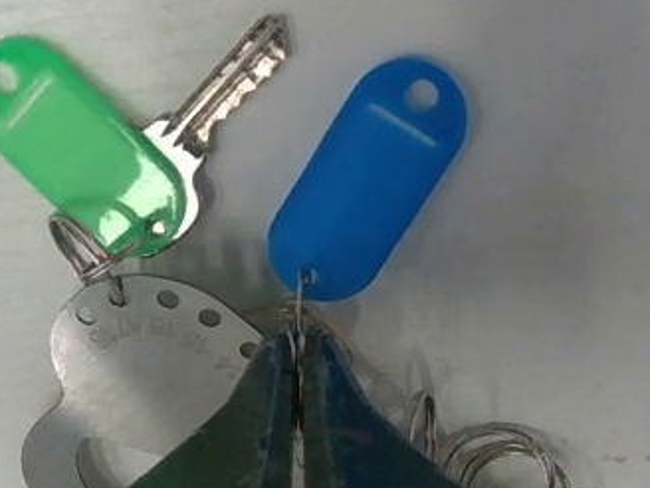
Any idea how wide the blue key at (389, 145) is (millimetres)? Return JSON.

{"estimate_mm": 22}

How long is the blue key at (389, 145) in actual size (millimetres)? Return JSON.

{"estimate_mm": 48}

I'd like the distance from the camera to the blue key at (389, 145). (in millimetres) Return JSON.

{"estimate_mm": 152}

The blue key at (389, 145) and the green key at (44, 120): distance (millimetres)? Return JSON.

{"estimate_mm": 64}

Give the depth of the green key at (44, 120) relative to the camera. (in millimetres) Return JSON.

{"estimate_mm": 159}

